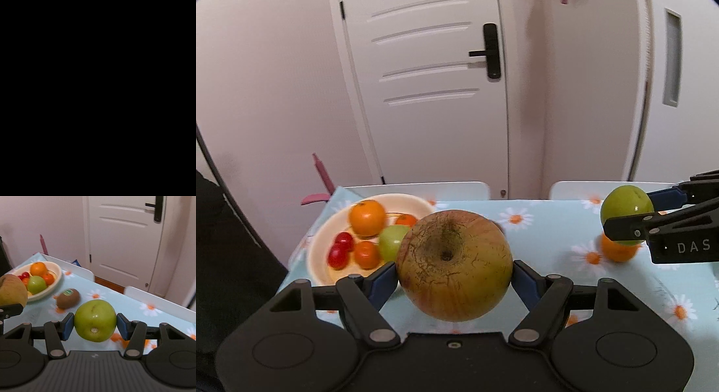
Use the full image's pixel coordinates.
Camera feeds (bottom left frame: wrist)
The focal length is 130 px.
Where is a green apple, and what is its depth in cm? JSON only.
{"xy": [95, 320], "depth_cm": 11.9}
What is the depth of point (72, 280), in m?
0.413
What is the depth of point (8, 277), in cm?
17.5
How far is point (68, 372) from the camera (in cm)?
4.4
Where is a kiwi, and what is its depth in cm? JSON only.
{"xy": [67, 298], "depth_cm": 31.0}
